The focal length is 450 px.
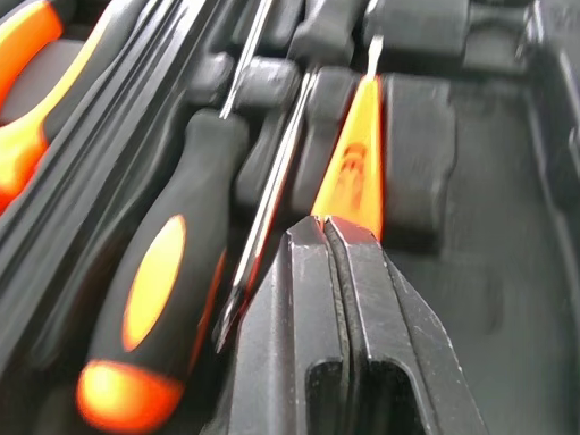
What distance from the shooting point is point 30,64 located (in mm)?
153

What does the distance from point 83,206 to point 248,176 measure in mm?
42

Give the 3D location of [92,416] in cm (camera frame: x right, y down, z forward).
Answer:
(-4.0, 4.1, 9.1)

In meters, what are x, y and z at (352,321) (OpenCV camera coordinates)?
(0.009, 0.015, 0.063)

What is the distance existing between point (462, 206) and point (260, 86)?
0.070 meters

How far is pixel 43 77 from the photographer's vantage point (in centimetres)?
14.8

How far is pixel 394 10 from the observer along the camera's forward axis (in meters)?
0.155

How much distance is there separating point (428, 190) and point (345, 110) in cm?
3.5

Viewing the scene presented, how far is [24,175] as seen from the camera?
120 mm

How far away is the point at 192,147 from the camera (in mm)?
124

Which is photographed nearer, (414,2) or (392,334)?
(392,334)

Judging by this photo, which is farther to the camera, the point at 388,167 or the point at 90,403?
the point at 388,167

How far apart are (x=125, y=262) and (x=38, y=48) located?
10.4 cm

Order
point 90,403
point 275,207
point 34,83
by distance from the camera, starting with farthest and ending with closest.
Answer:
point 34,83 > point 275,207 > point 90,403

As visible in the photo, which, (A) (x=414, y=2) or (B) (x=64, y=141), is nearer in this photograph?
(B) (x=64, y=141)

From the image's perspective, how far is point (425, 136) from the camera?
0.123 meters

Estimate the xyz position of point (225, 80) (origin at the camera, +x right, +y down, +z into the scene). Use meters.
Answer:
(-0.020, -0.044, 0.141)

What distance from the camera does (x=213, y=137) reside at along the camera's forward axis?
0.126m

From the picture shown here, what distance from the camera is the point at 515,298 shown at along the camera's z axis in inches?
4.49

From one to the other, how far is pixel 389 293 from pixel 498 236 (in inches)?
2.80

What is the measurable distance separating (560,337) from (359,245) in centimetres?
6.7

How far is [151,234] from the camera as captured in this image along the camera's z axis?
10.6 centimetres

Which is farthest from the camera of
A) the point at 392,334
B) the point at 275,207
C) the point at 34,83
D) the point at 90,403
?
the point at 34,83
